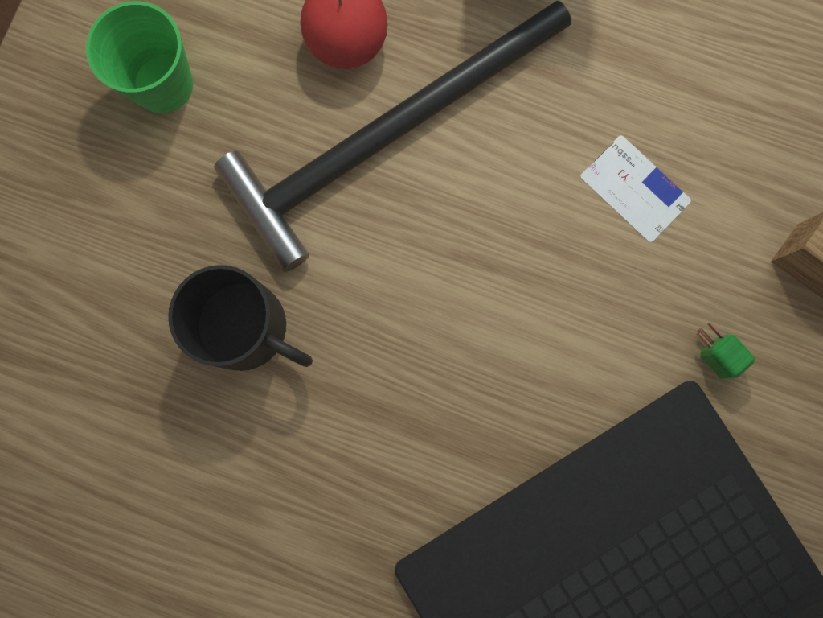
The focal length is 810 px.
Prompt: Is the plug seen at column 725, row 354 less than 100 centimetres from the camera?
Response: yes

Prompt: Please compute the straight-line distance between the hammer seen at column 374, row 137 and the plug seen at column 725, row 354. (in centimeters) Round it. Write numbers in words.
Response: thirty-four centimetres

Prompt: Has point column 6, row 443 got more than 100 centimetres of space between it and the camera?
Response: no

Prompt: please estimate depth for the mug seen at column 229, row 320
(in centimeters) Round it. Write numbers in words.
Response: seventy centimetres

